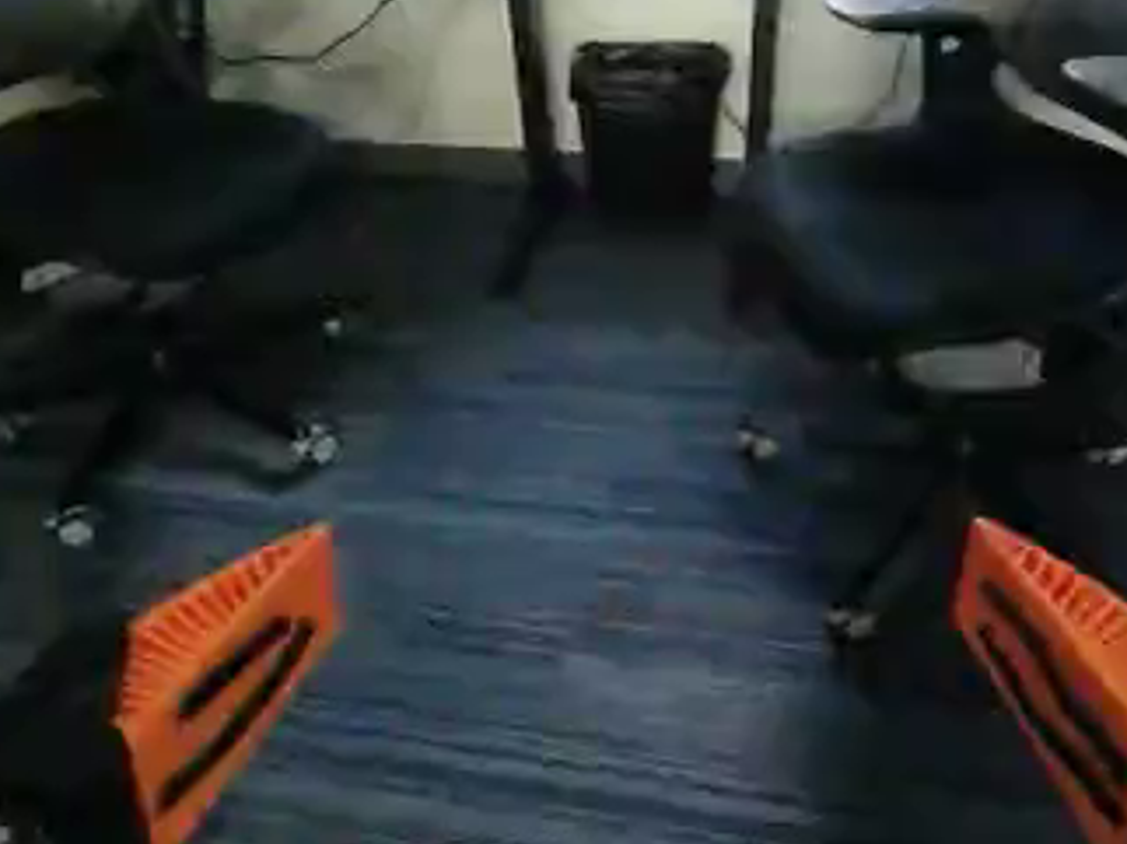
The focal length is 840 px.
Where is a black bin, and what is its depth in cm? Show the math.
Position in the image: (649, 96)
Opposite edges: (651, 43), (651, 218)
Size in pixels = 218 - 43 = 175 px
Real size ≈ 41.0 cm
Distance from the camera = focal length * real size / size in pixels = 840 * 41.0 / 175 = 196.8 cm
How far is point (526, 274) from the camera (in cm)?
193.0
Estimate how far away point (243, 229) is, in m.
1.138
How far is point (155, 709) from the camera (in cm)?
12.4
